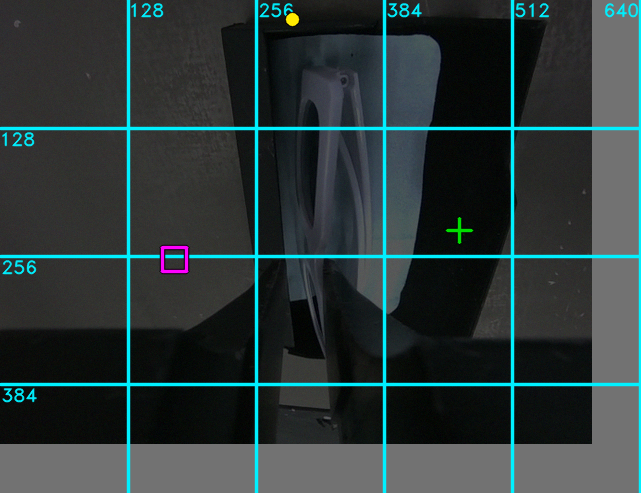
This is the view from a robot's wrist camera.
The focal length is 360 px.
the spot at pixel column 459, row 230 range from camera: 16 centimeters
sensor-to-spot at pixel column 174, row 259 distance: 22 centimeters
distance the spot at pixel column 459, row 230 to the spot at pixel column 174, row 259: 16 centimeters
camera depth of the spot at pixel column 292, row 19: 14 centimeters
